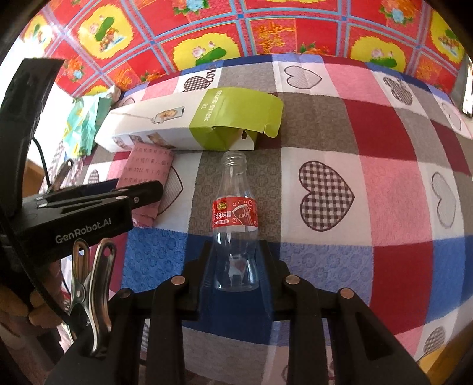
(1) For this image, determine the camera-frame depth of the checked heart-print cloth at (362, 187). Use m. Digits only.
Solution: 0.123
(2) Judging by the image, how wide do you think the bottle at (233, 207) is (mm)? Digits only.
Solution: 30
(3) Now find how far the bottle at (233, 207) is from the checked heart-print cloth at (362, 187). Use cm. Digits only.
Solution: 10.5
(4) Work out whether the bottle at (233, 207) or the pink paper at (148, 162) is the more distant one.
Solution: pink paper
